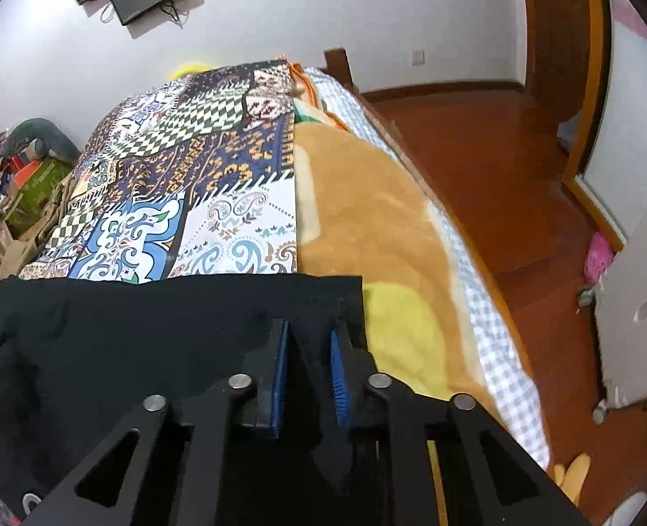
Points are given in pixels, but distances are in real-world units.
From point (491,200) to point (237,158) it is 92.5 centimeters.
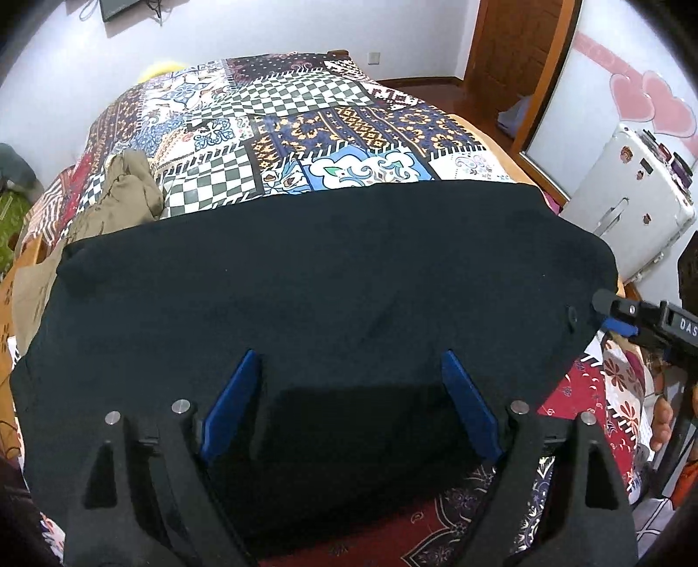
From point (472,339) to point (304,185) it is 17.7 centimeters.
